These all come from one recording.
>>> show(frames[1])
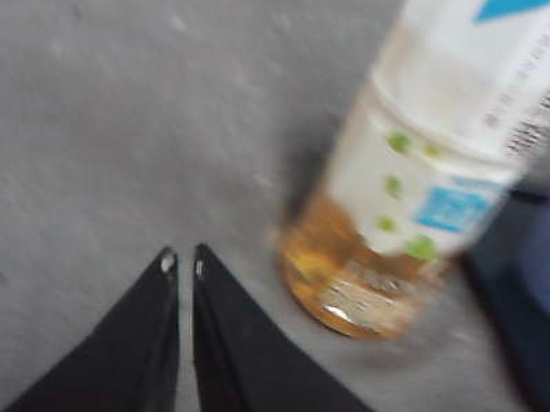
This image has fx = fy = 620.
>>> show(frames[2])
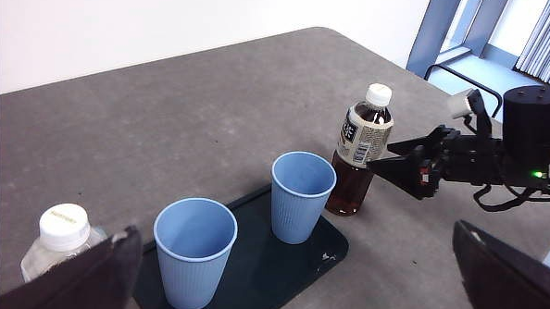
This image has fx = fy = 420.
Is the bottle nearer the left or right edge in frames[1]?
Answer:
right
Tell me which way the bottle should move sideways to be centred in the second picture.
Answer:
left
